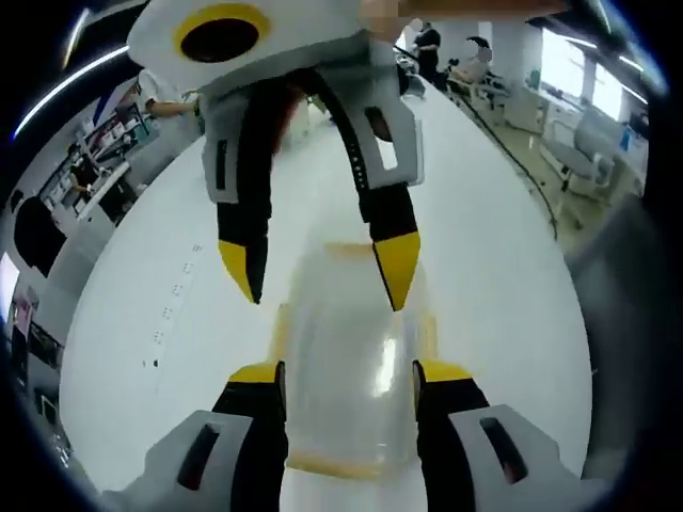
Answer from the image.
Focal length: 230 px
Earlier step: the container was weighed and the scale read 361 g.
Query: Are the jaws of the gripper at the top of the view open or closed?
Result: The jaws of the top gripper are open.
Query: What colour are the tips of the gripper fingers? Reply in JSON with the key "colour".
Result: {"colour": "yellow"}
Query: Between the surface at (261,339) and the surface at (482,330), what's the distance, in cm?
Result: 24.0
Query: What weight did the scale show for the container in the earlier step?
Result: 361 g
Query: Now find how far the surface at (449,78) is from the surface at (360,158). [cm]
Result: 288.4
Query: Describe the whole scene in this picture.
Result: A fisheye view looks over a long white table in a bright room, with black and grey grippers with yellow tips reaching in from the top and bottom. A clear container with yellowish parts along its edges sits between them. People, chairs and cluttered work surfaces are visible in the background.
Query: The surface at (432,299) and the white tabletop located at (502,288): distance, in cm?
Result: 9.4
